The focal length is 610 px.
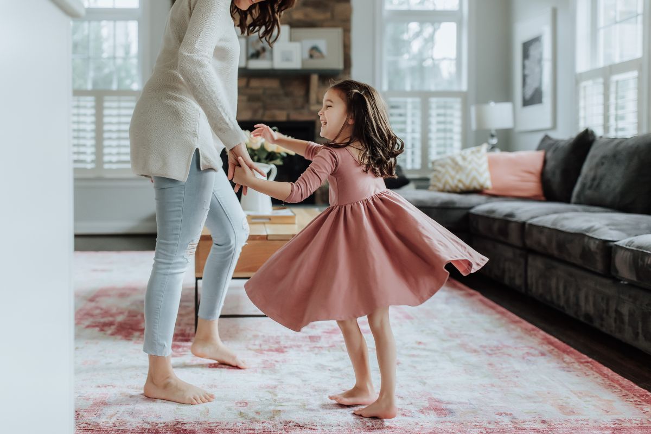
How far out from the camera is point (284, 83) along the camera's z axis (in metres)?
6.00

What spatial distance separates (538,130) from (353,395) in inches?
174

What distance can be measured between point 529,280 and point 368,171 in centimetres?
165

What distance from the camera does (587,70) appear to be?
15.2ft

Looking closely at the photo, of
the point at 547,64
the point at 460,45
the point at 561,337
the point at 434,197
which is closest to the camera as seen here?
the point at 561,337

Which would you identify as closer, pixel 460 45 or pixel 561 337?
pixel 561 337

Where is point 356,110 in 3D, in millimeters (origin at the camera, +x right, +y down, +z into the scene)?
(80, -275, 1592)

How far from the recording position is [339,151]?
1576 millimetres

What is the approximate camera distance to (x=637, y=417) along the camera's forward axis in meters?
1.54

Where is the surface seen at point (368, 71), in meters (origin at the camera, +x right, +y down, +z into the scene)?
(0.42, -1.45, 6.12)

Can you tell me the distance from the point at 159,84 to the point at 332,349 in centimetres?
110

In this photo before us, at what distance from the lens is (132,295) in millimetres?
3123

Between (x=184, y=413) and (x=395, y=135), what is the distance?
35.4 inches

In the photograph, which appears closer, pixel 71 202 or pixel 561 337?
pixel 71 202

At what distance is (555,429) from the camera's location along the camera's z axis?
146 centimetres

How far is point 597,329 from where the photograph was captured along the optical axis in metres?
2.47

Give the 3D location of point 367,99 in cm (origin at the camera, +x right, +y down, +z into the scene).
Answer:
(11, -30, 158)

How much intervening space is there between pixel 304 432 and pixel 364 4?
5.31m

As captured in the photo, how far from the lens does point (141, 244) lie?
5.25m

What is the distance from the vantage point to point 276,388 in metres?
1.77

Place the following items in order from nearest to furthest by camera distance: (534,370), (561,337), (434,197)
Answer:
(534,370) → (561,337) → (434,197)

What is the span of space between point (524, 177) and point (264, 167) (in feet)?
7.10

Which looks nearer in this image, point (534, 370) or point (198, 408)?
point (198, 408)
